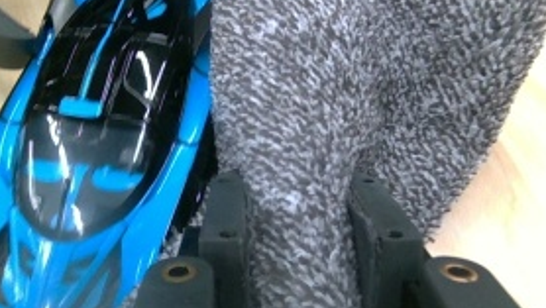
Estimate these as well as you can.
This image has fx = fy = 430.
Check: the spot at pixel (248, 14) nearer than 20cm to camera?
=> yes
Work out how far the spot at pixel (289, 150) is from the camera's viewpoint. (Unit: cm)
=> Somewhere near 9.0cm.
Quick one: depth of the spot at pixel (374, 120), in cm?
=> 10.8cm.
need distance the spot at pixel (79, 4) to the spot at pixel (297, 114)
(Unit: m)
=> Best guess: 0.086m.
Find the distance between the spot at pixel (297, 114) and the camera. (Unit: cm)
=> That's 9.3cm.
